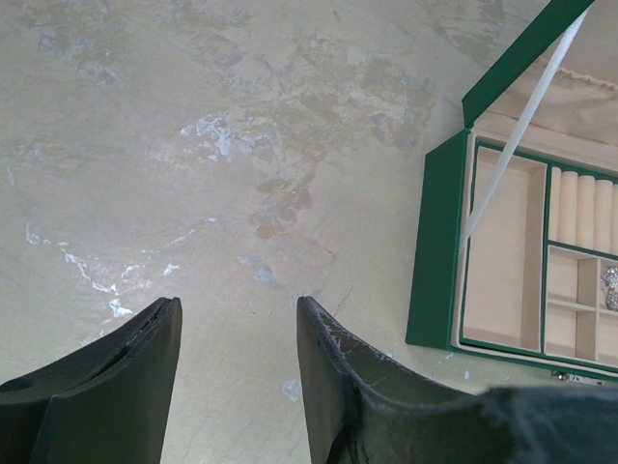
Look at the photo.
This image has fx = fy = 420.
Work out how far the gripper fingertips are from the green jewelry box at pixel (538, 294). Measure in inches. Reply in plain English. Something like 10.6 inches.
